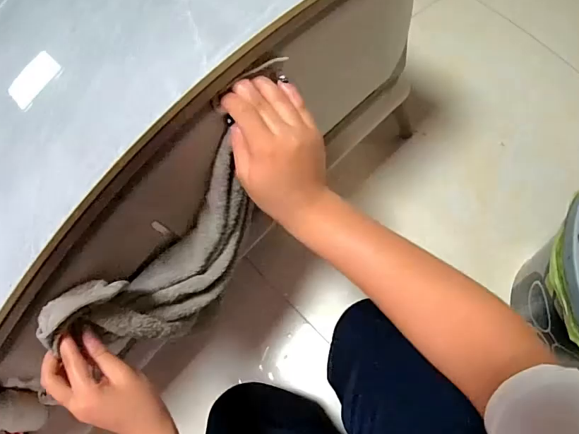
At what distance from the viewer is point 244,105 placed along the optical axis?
0.324 metres

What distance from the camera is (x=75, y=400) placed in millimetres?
289

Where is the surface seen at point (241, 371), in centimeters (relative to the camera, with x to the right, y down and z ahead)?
(-7.7, 24.0, 64.8)

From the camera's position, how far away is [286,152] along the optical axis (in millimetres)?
328

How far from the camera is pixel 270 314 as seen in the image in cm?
69.5

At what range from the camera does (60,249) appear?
0.303 m

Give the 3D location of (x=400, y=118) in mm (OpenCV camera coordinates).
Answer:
(202, -190, 779)

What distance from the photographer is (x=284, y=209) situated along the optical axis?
0.359 meters

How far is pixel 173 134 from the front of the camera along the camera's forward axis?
0.332 metres

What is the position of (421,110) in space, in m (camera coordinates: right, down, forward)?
(0.240, -0.208, 0.772)

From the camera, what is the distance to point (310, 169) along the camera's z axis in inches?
13.54

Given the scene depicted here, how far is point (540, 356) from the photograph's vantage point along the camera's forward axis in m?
0.260
